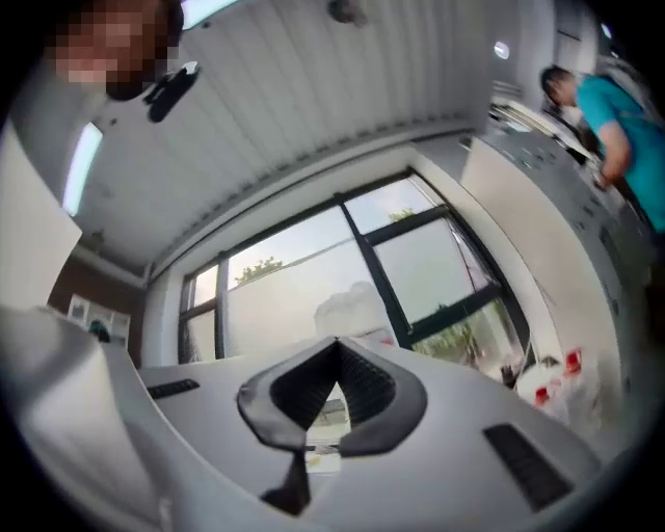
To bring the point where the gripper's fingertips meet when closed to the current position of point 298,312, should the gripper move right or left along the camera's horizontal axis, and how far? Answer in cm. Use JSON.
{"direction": "left", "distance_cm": 32.0}

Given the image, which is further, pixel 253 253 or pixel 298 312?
pixel 253 253

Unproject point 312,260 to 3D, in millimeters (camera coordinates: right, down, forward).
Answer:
(-232, -23, 1454)

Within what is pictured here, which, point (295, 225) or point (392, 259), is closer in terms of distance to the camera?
point (392, 259)

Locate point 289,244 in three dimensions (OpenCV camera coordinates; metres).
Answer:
(-0.505, -0.191, 1.614)

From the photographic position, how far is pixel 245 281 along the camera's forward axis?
62.53 inches

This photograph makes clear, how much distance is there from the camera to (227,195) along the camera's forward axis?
1.51 m

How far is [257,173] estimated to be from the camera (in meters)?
1.43

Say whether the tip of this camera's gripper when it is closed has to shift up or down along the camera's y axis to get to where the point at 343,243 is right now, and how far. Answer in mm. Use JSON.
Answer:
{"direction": "up", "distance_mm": 229}

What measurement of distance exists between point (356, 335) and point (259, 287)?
1.33 metres

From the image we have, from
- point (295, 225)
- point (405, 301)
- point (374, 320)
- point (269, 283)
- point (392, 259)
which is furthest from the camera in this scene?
point (295, 225)

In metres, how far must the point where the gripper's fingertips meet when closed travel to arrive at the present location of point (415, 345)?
1.12

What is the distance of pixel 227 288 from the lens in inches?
64.40

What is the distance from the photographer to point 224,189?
1.44m

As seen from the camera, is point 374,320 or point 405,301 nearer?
point 374,320

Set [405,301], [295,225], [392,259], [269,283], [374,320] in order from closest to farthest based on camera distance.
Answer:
1. [374,320]
2. [405,301]
3. [392,259]
4. [269,283]
5. [295,225]

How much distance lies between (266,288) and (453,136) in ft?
8.88

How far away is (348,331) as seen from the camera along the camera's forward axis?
495 millimetres

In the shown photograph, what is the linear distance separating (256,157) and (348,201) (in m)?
1.07

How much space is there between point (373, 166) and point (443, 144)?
821mm

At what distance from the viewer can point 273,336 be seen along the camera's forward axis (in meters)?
1.25

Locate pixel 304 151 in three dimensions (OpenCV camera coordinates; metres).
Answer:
(-0.332, -1.154, 1.404)

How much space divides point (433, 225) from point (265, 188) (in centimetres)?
168.0

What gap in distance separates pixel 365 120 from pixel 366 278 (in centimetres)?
158.8

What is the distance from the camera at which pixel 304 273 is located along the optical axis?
4.653 feet

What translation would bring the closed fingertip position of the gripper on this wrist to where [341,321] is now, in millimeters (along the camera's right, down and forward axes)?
(22, 148, 409)

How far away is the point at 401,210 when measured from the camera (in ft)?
4.78
